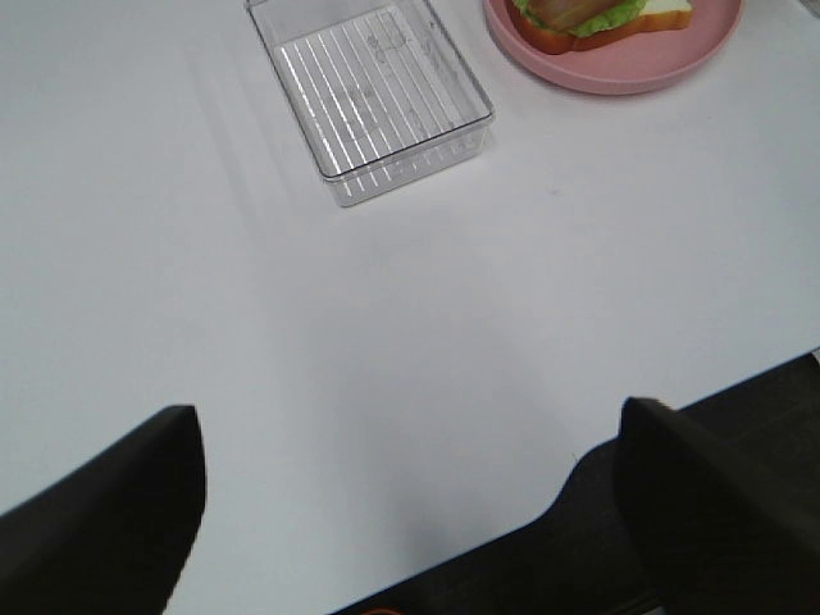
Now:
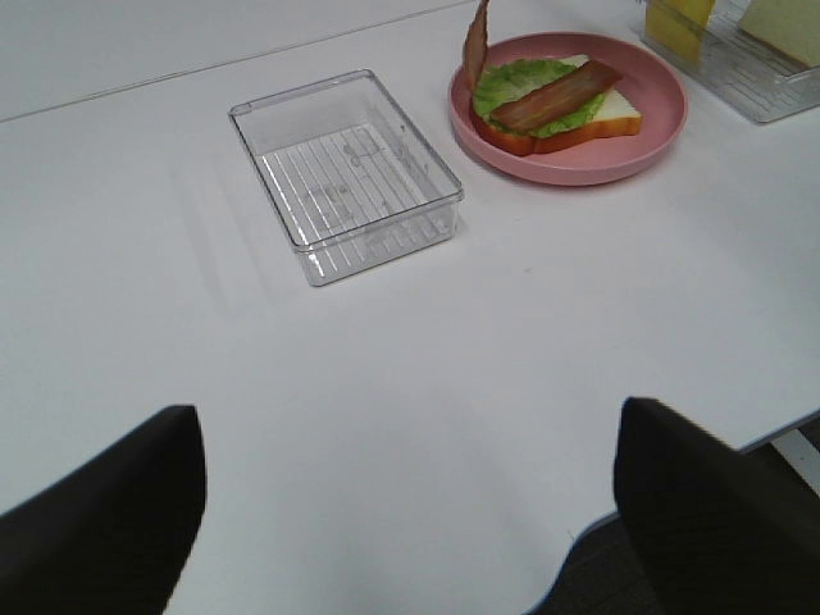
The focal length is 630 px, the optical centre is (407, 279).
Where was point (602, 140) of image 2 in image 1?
[647, 34]
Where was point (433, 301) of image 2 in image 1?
[460, 226]
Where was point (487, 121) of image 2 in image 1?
[524, 13]
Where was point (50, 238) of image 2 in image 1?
[74, 144]
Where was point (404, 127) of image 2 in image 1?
[433, 24]
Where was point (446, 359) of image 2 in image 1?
[471, 289]
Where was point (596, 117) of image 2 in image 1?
[643, 11]
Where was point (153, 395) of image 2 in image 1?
[196, 318]
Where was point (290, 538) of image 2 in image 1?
[330, 456]
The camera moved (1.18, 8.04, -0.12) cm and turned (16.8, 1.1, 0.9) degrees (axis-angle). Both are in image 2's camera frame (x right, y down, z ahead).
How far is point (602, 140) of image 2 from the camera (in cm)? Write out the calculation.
In image 1: (647, 34)
Lens distortion: small
With the camera's turn undone = (647, 34) rotated by (-16.8, -1.1, -0.9) degrees = (616, 228)
Disparity in y = 228 - 140 = 88 px
Pixels from centre = 228 - 279 = -51 px
Depth = (focal length × move down - pixels from centre × move ahead) / disparity = (630 × 8.04 - (-51) × (-0.12)) / 88 = (5065.2 - 6.12) / 88 = 5059.08 / 88 = 57.5 cm
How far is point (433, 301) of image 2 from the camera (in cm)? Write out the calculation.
In image 1: (460, 226)
Lens distortion: small
With the camera's turn undone = (460, 226) rotated by (-16.8, -1.1, -0.9) degrees = (449, 412)
Disparity in y = 412 - 301 = 111 px
Pixels from centre = 412 - 279 = 133 px
Depth = (focal length × move down - pixels from centre × move ahead) / disparity = (630 × 8.04 - 133 × (-0.12)) / 111 = (5065.2 - (-15.96)) / 111 = 5081.16 / 111 = 45.8 cm
